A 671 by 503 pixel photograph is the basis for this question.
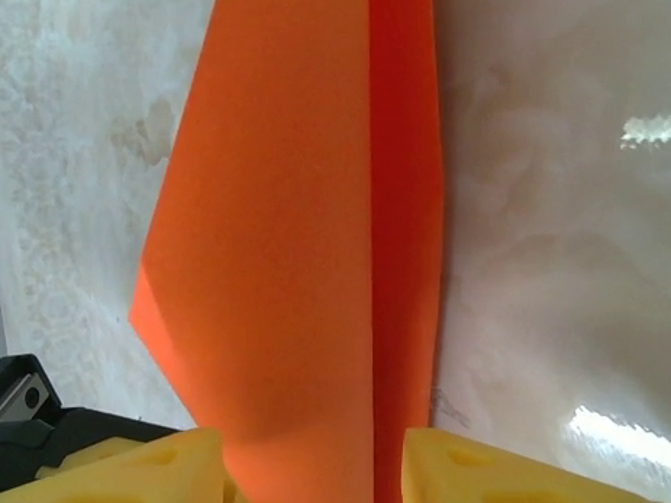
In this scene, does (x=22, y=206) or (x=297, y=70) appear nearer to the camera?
(x=297, y=70)

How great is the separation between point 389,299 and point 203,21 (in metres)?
0.124

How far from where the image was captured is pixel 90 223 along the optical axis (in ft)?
1.052

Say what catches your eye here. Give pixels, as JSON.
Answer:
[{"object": "folded paper", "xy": [310, 250]}]

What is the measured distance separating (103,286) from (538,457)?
0.887ft

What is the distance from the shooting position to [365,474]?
0.110 meters

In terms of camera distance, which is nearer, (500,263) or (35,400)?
(500,263)

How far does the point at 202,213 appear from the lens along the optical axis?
0.101 meters

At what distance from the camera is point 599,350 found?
0.103 meters

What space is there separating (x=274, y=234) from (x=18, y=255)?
50.3cm

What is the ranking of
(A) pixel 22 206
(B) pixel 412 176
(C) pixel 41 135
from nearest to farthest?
(B) pixel 412 176, (C) pixel 41 135, (A) pixel 22 206

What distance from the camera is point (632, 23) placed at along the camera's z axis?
9.0cm

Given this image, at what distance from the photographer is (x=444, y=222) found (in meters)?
0.125

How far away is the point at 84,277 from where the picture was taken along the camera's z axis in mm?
349

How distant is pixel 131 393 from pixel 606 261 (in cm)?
27.7

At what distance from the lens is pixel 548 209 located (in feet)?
0.349

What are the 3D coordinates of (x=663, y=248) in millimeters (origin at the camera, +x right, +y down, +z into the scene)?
(52, 0, 92)

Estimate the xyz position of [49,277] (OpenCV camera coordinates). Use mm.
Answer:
(-217, 20, 423)
